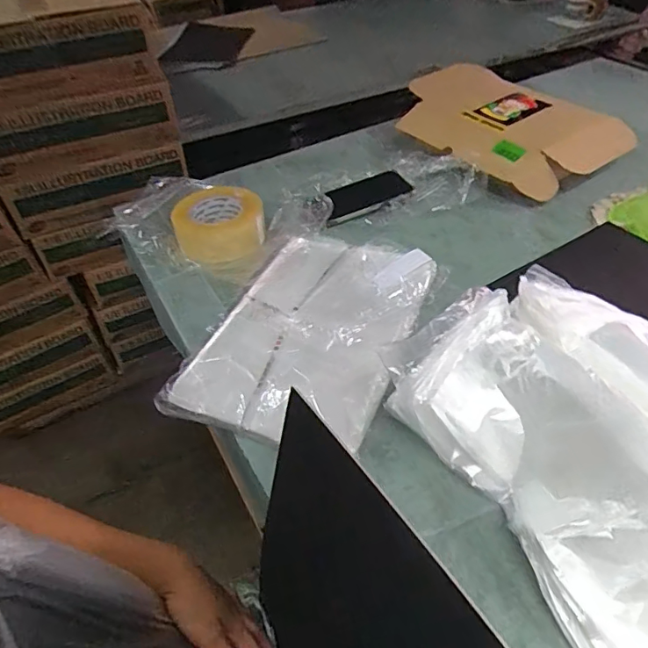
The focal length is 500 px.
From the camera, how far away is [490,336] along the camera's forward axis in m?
0.47

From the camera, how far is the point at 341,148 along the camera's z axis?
98.0 cm

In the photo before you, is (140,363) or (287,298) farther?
(140,363)

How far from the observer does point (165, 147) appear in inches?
51.86

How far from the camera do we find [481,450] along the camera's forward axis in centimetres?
46.6

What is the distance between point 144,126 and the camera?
1272 millimetres

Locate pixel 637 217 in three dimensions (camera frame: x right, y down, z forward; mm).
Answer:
(464, -158, 739)

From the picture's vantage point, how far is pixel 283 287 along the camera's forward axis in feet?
2.24

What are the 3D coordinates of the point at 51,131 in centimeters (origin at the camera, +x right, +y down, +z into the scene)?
(-65.8, -46.5, 120.4)

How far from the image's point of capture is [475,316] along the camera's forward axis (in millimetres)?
474

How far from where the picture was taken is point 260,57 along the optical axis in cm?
215.0

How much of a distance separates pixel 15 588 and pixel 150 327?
136.4 centimetres

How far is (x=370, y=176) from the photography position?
0.89m

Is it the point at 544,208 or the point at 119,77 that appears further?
the point at 119,77

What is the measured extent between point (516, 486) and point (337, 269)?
0.37 m

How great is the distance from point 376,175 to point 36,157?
0.88 m

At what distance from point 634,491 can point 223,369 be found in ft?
1.36

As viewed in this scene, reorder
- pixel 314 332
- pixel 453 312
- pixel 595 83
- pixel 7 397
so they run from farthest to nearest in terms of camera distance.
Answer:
1. pixel 7 397
2. pixel 595 83
3. pixel 314 332
4. pixel 453 312

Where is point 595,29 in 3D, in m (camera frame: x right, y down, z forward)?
(0.979, -1.061, 1.797)

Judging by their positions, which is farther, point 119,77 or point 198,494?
point 198,494

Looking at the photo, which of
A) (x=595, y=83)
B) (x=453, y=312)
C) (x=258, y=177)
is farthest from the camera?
(x=595, y=83)

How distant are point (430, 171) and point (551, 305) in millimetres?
429

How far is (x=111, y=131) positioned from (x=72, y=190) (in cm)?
18.2
